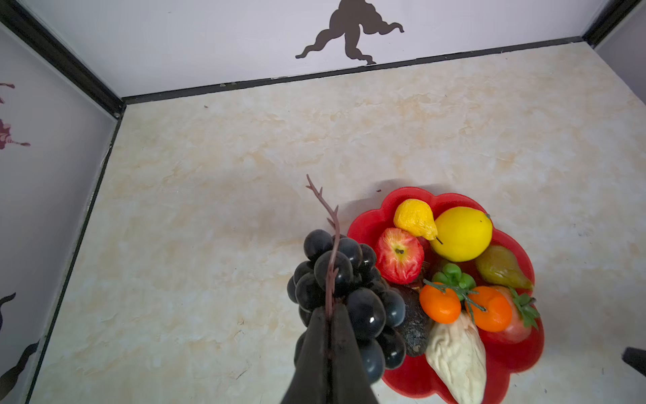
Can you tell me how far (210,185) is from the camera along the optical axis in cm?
42.3

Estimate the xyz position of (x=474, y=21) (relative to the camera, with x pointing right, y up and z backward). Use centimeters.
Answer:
(34.2, 37.1, -51.7)

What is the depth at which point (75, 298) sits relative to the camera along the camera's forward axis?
0.35 metres

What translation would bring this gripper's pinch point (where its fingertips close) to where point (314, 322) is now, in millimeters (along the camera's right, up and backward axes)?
(-4, 7, 13)

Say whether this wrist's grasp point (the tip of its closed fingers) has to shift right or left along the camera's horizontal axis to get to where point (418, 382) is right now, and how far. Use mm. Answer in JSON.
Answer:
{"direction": "right", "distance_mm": 107}

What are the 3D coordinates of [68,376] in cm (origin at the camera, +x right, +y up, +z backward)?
(-35.8, -23.8, -31.4)

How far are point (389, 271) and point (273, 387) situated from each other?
211 mm

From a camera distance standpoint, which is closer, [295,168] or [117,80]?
[295,168]

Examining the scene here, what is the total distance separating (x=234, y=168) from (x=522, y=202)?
519 mm

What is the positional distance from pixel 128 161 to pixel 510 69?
0.84 metres

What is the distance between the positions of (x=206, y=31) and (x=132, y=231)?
383 mm

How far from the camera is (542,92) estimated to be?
0.48 m

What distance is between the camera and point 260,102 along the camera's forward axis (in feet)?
1.64

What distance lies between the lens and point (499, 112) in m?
0.46

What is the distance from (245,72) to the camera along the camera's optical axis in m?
0.54

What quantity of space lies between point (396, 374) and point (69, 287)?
1.658 ft

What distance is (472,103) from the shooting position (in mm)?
477

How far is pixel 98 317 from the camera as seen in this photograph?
342mm

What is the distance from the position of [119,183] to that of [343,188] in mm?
431

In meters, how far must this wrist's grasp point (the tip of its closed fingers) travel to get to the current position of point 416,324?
0.22

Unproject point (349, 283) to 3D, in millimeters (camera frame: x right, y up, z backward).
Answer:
(11, -38, -102)

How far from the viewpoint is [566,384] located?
0.949 ft

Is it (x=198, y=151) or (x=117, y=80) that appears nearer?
(x=198, y=151)

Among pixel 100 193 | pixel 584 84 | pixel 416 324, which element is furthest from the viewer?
pixel 584 84

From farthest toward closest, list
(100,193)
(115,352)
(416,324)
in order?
(100,193) → (115,352) → (416,324)

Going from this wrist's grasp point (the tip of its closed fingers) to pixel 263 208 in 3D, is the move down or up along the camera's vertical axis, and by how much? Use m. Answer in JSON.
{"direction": "up", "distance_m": 0.026}

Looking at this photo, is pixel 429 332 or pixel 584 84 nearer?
pixel 429 332
